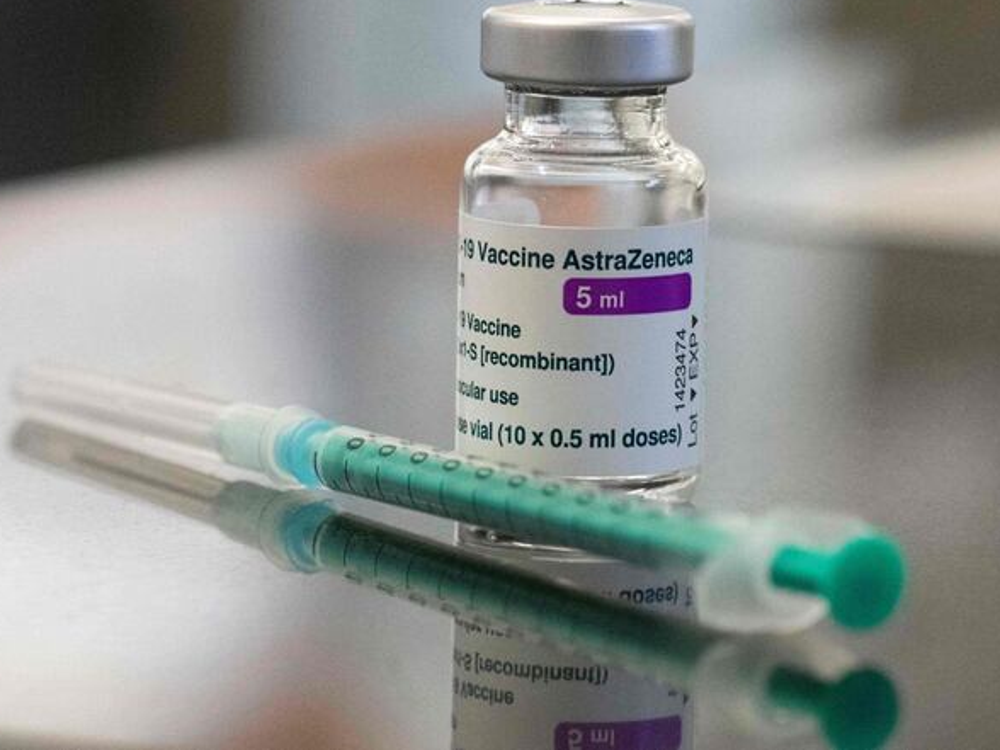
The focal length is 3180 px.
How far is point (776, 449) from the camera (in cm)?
35.7
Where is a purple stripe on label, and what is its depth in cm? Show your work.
Location: (626, 295)
Edges: (563, 298), (689, 291)
Size in pixels = √((689 - 563)² + (298 - 291)²) = 126 px
True size ≈ 1.2 cm
Distance = focal length · true size / size in pixels = 3180 · 1.2 / 126 = 30.3 cm
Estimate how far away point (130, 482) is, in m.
0.335
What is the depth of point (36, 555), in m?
0.310
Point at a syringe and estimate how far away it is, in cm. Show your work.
Location: (511, 500)
Edges: (21, 385), (898, 596)
Size in pixels = √((898 - 21)² + (596 - 385)²) = 902 px
True size ≈ 8.4 cm
Distance = focal length · true size / size in pixels = 3180 · 8.4 / 902 = 29.6 cm
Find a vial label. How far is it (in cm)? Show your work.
Location: (582, 347)
Edges: (470, 215), (684, 466)
Size in pixels = √((684 - 470)² + (466 - 215)²) = 330 px
True size ≈ 3.2 cm
Distance = focal length · true size / size in pixels = 3180 · 3.2 / 330 = 30.8 cm
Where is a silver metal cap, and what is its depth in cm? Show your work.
Location: (587, 43)
Edges: (482, 43), (691, 45)
Size in pixels = √((691 - 482)² + (45 - 43)²) = 209 px
True size ≈ 2.0 cm
Distance = focal length · true size / size in pixels = 3180 · 2.0 / 209 = 30.4 cm
